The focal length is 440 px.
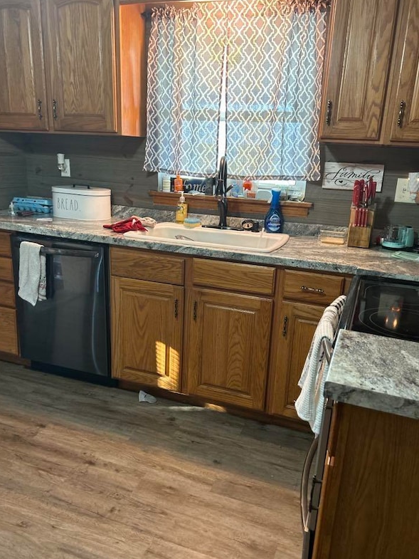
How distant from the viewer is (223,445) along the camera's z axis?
6.95 ft

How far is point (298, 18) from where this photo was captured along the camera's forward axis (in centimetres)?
223

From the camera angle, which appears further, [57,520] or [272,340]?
[272,340]

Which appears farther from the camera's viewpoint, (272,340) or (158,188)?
(158,188)

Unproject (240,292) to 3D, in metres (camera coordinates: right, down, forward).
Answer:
(0.15, 0.06, 2.11)

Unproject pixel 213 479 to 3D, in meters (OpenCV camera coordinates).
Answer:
(0.02, 0.86, 1.90)

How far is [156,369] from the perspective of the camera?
2.39m

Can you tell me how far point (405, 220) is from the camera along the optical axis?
2.30 metres

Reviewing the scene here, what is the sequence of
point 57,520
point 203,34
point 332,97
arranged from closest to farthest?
point 57,520 → point 332,97 → point 203,34

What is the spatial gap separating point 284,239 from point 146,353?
0.95 m

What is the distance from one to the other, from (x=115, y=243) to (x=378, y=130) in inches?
53.9

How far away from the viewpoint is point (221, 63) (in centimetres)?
241

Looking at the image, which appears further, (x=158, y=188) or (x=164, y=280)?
(x=158, y=188)

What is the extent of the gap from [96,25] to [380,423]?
7.89 feet

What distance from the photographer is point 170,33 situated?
2.46m

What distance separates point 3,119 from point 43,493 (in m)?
2.12

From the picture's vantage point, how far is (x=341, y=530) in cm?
89

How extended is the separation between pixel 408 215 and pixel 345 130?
605 millimetres

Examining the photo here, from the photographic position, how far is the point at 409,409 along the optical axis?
77cm

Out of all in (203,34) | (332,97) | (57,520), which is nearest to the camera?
(57,520)

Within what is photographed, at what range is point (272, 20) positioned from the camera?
89.4 inches

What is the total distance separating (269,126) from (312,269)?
94 cm

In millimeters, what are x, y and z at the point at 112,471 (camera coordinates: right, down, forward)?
(-422, 829, 1913)
